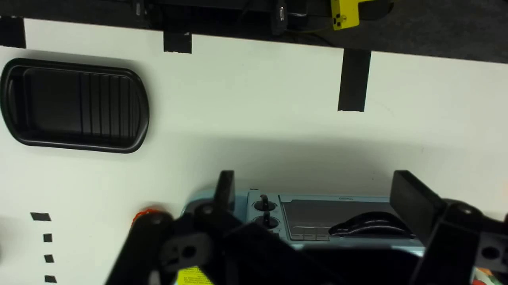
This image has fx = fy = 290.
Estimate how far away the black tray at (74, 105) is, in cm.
52.5
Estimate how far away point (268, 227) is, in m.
0.427
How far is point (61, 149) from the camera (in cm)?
55.9
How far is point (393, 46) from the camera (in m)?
1.252
